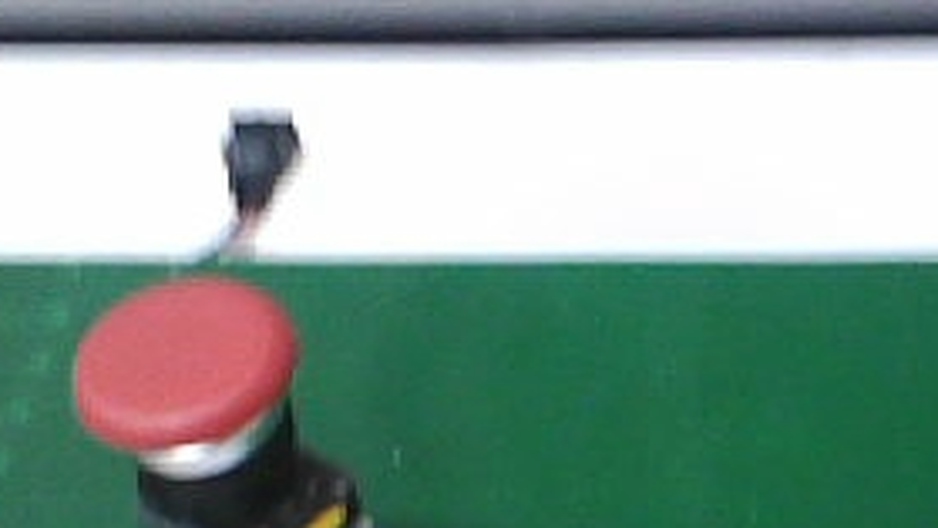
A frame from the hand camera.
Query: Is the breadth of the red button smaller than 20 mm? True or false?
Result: False.
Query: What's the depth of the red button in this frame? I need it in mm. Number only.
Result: 291
